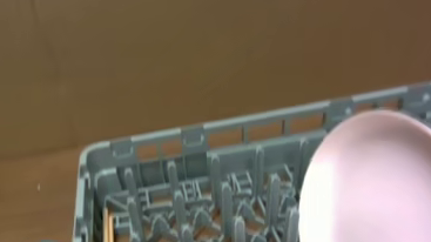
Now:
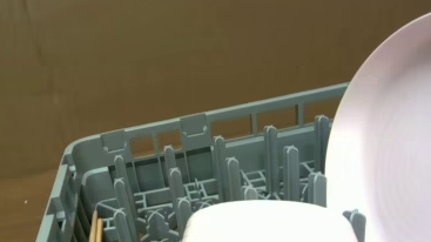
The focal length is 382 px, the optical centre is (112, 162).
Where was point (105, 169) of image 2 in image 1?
[113, 171]
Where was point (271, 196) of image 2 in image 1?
[256, 201]
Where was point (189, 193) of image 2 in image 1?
[186, 191]
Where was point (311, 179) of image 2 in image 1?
[288, 211]
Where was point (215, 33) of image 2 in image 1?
[214, 34]
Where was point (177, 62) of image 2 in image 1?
[178, 59]
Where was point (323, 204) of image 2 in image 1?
[295, 229]
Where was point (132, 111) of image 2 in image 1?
[133, 101]
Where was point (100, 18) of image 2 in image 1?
[106, 17]
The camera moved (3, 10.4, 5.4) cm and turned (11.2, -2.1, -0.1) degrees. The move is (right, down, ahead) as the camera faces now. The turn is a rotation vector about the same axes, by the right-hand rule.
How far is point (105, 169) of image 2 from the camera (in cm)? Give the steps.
Match in image 1: (113, 171)
Lens distortion: small
Without the rotation = (113, 171) rotated by (-11.2, 2.1, 0.1) degrees = (127, 247)
Shift in y = 247 - 169 = 78 px
Pixels from centre = 247 - 162 = 85 px
Depth = (focal length * move down - pixels from centre * move ahead) / shift = (382 * 10.4 - 85 * 5.4) / 78 = (3972.8 - 459) / 78 = 3513.8 / 78 = 45.0 cm
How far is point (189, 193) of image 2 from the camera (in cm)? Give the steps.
Match in image 1: (186, 191)
Lens distortion: small
Without the rotation = (186, 191) rotated by (-11.2, 2.1, 0.1) degrees = (203, 269)
Shift in y = 269 - 193 = 76 px
Pixels from centre = 269 - 162 = 107 px
Depth = (focal length * move down - pixels from centre * move ahead) / shift = (382 * 10.4 - 107 * 5.4) / 76 = (3972.8 - 577.8) / 76 = 3395 / 76 = 44.7 cm
